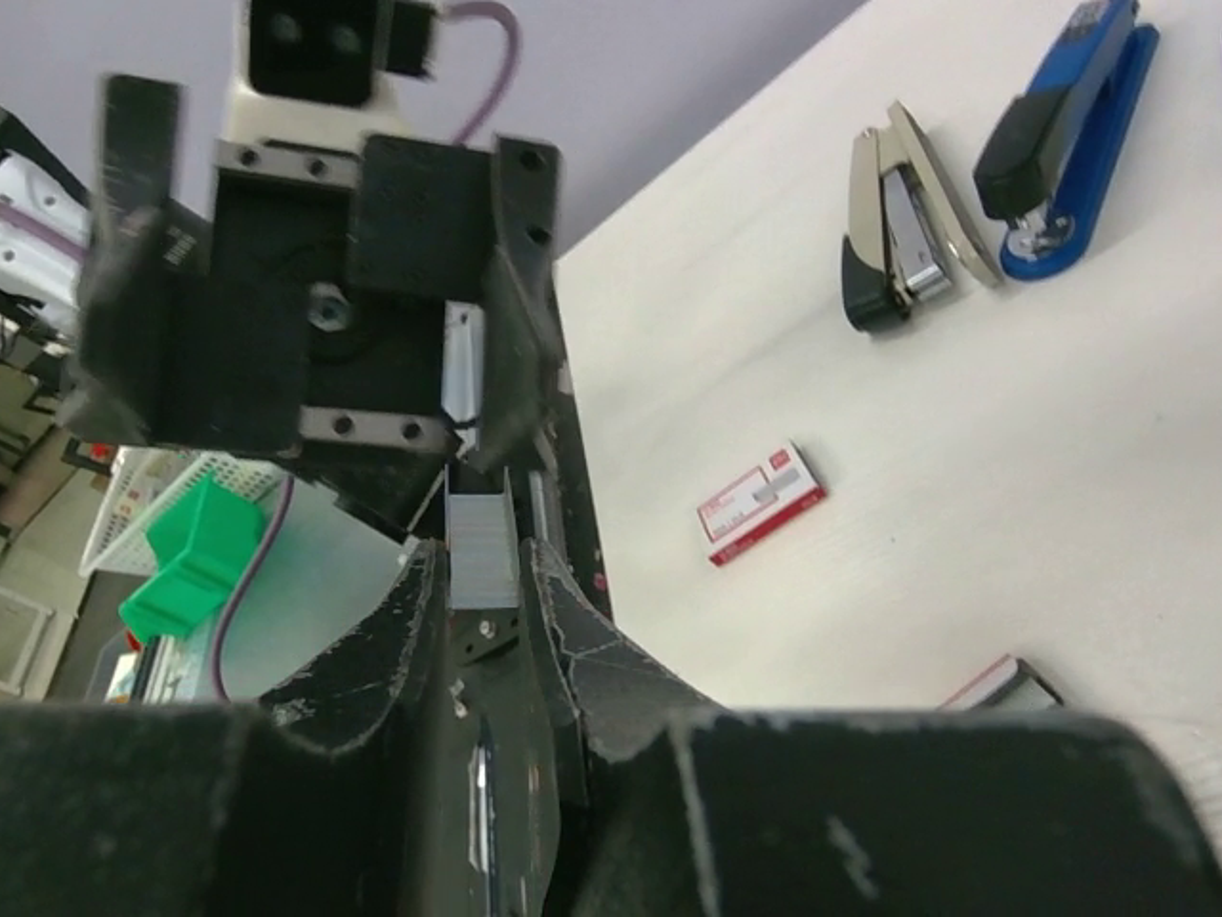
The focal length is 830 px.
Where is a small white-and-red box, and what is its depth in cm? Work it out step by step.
Location: (776, 488)
Edge pixels: (707, 536), (807, 468)
Size in pixels = sqrt((807 - 707)**2 + (536 - 468)**2) = 121 px
Actual size ~ 6.2 cm
Distance from the camera = focal length * actual size / size in pixels = 830 * 6.2 / 121 = 42.5 cm
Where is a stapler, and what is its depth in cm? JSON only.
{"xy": [1047, 163], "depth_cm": 36.2}
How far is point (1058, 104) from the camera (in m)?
0.367
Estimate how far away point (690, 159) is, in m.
0.677
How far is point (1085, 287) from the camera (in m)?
0.373
